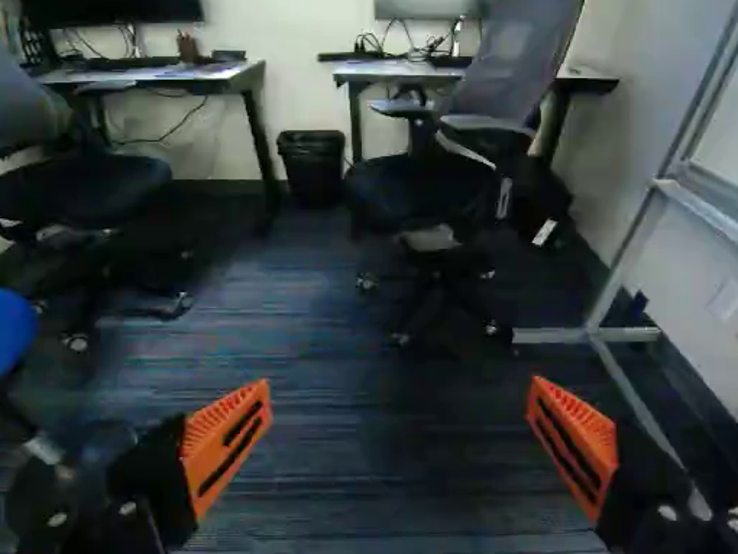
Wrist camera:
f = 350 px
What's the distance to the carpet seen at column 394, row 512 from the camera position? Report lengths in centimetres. 83.7 centimetres
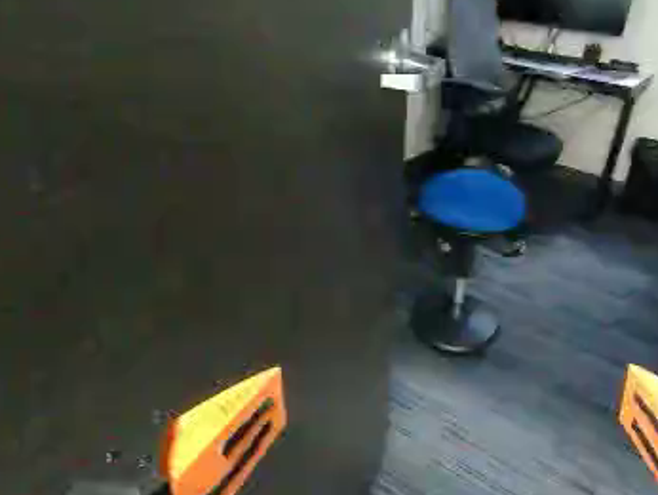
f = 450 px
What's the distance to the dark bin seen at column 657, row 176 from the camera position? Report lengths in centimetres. 224.8 centimetres
